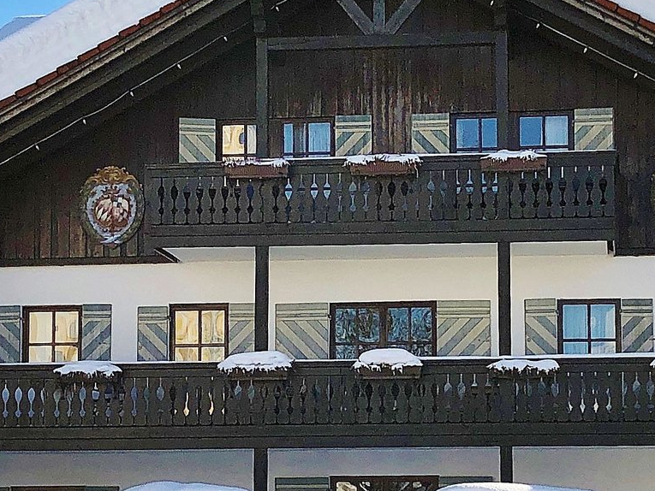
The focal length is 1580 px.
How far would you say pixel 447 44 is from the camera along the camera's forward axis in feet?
75.3

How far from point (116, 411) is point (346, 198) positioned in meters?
4.36

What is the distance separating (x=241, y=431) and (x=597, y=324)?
5.52 metres

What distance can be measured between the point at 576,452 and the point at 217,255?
5.99 meters

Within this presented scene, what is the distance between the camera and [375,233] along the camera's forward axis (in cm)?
2182

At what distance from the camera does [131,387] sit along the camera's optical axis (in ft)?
72.1

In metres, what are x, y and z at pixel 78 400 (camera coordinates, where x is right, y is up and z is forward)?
(-3.49, -2.18, 22.06)

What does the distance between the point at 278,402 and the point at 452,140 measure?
15.8 feet

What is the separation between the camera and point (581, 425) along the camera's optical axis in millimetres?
21215

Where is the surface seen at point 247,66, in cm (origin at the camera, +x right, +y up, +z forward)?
(-122, 272, 2393)

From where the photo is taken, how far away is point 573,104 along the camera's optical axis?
23321 mm

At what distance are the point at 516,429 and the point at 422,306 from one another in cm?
292

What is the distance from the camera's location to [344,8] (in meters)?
23.2

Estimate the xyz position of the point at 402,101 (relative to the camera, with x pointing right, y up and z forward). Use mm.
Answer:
(1124, 2154, 23590)

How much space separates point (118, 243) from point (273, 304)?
2.51 m

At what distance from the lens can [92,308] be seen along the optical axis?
23.8 meters

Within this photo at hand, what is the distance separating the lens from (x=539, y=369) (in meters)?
21.2

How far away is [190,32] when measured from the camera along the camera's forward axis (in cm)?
2264
